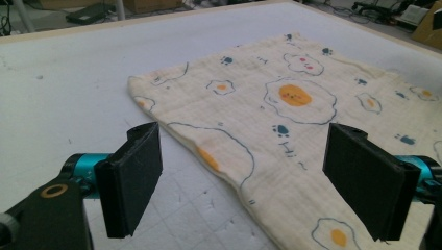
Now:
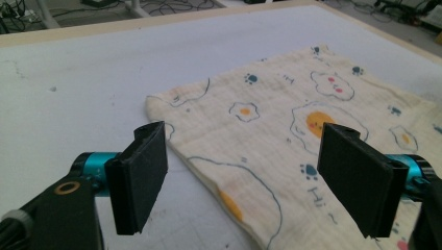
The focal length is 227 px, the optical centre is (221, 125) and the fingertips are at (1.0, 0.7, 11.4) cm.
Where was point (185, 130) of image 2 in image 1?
[165, 103]
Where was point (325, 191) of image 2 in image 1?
[296, 145]
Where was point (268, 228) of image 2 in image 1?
[241, 173]
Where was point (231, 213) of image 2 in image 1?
[209, 165]
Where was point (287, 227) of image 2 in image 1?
[259, 171]
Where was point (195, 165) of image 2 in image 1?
[174, 129]
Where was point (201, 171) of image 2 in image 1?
[180, 133]
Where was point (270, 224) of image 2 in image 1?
[243, 170]
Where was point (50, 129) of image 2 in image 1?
[37, 109]
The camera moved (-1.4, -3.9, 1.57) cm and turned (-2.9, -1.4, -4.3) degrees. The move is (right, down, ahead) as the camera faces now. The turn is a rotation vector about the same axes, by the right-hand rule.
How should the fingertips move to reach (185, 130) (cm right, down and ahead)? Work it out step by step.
In image 1: (165, 103)
Lens distortion: small
Corrected for the turn = (165, 103) rotated by (2.9, 1.4, 4.3) degrees = (173, 88)
Parallax in y = 88 - 130 = -42 px
Pixels from centre = 88 - 125 = -37 px
Depth = (focal length · move down - pixels from centre · move ahead) / parallax = (227 · (-3.9) - (-37) · 1.57) / (-42) = (-885.3 - (-58.09)) / (-42) = -827.21 / (-42) = 19.7 cm
Right of the camera = (x - centre x) · depth / focal length = (185 - 221) · 19.7 / 227 = -3.1 cm
Down from the camera = (y - centre y) · depth / focal length = (130 - 125) · 19.7 / 227 = 0.4 cm
From the fingertips = (right, down, depth) - fingertips = (-3.1, 0.4, 19.7) - (1.0, 0.7, 11.4) = (-4.1, -0.3, 8.3) cm
If I closed now, would that point be between the fingertips? no
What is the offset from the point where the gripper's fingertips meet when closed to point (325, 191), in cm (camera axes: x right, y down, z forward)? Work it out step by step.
In image 1: (296, 145)
Lens distortion: small
Corrected for the turn = (296, 145) rotated by (2.9, 1.4, 4.3) degrees = (301, 139)
Parallax in y = 139 - 191 = -52 px
Pixels from centre = 139 - 125 = 14 px
Depth = (focal length · move down - pixels from centre · move ahead) / parallax = (227 · (-3.9) - 14 · 1.57) / (-52) = (-885.3 - 21.98) / (-52) = -907.28 / (-52) = 17.4 cm
Right of the camera = (x - centre x) · depth / focal length = (325 - 221) · 17.4 / 227 = 8.0 cm
Down from the camera = (y - centre y) · depth / focal length = (191 - 125) · 17.4 / 227 = 5.1 cm
From the fingertips = (right, down, depth) - fingertips = (8.0, 5.1, 17.4) - (1.0, 0.7, 11.4) = (7.0, 4.4, 6.0) cm
If I closed now, would that point be between the fingertips? no
